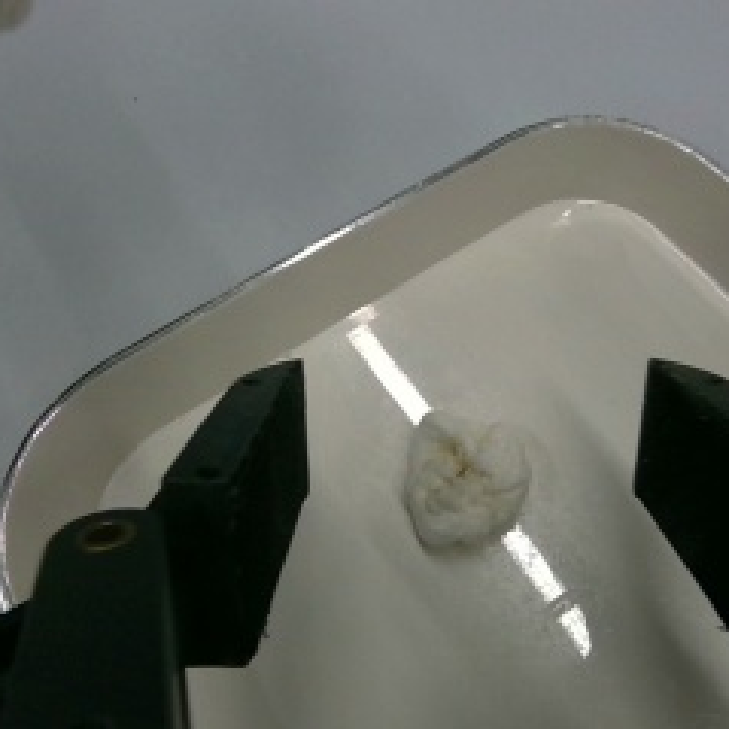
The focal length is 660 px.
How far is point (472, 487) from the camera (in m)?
0.112
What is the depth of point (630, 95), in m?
0.169
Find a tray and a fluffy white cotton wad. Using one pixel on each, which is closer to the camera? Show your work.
Tray: at (584, 256), depth ≈ 14.5 cm
Fluffy white cotton wad: at (466, 460), depth ≈ 11.5 cm
Depths: 11.5 < 14.5
Closer: fluffy white cotton wad
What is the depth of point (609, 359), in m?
0.133
